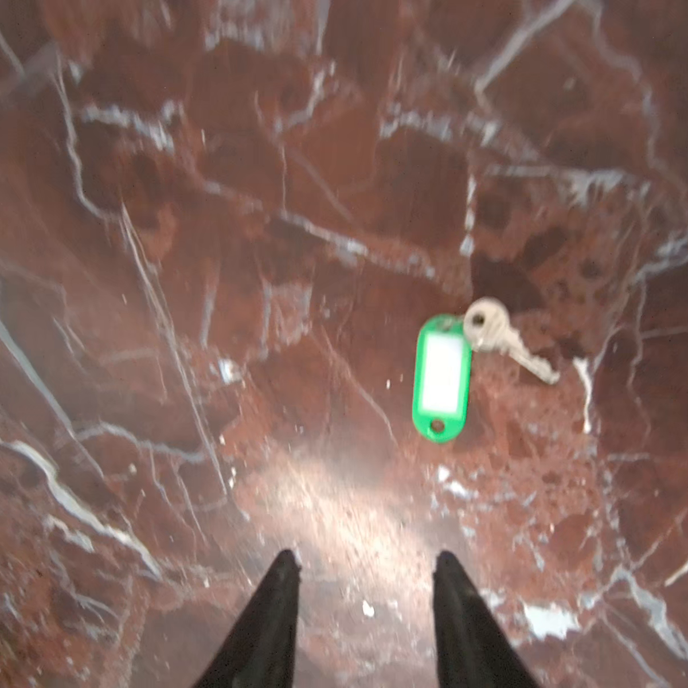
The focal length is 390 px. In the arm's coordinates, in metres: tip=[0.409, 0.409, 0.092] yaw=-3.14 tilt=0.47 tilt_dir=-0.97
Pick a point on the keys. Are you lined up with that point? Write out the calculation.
Keys: pixel (500, 340)
Going straight down, the gripper lands at: (405, 454)
Gap right in the image ≈ 0.038 m
Gap up in the image ≈ 0.047 m
Image right, in the arm's axes = (cos(yaw), sin(yaw)) = (cos(-3.14), sin(-3.14)) = (-1.000, -0.002)
Image up, in the arm's axes = (-sin(yaw), cos(yaw)) = (0.002, -1.000)
Move = gap right × image right + gap up × image up = 0.038 × (-1.000, -0.002) + 0.047 × (0.002, -1.000) = (-0.038, -0.047) m
New position = tip + move = (0.409, 0.409) + (-0.038, -0.047) = (0.371, 0.362) m
Length of the move = √((-0.038)² + (-0.047)²) = 0.060 m
Lined up (within 0.02 m)? 0.060 ≥ 0.02, so no
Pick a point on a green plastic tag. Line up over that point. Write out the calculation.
Green plastic tag: pixel (442, 379)
Going straight down, the gripper lands at: (405, 454)
Gap right in the image ≈ 0.016 m
Gap up in the image ≈ 0.033 m
Image right, in the arm's axes = (cos(yaw), sin(yaw)) = (cos(-3.14), sin(-3.14)) = (-1.000, -0.002)
Image up, in the arm's axes = (-sin(yaw), cos(yaw)) = (0.002, -1.000)
Move = gap right × image right + gap up × image up = 0.016 × (-1.000, -0.002) + 0.033 × (0.002, -1.000) = (-0.016, -0.033) m
New position = tip + move = (0.409, 0.409) + (-0.016, -0.033) = (0.393, 0.376) m
Length of the move = √((-0.016)² + (-0.033)²) = 0.037 m
Lined up before moving (within 0.02 m)? 0.037 ≥ 0.02, so no
